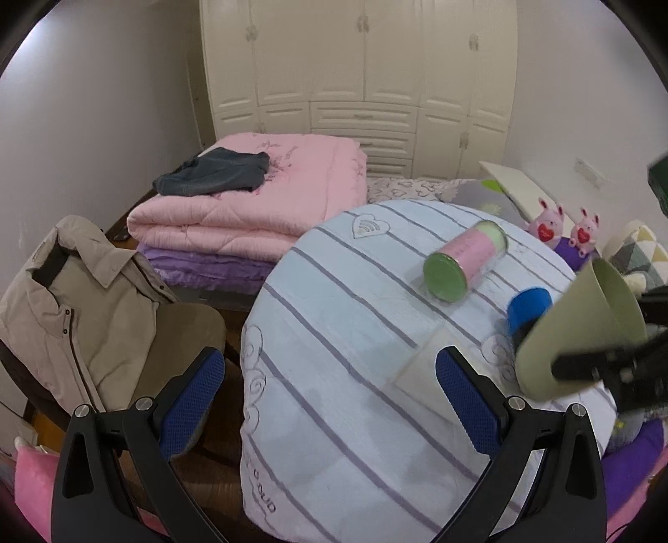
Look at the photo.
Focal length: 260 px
Input: Find the round table. Give the pixel, then the depth in centimetres. If it isn't there, say none.
Output: (355, 376), 23.4 centimeters
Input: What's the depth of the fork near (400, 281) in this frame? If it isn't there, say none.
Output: none
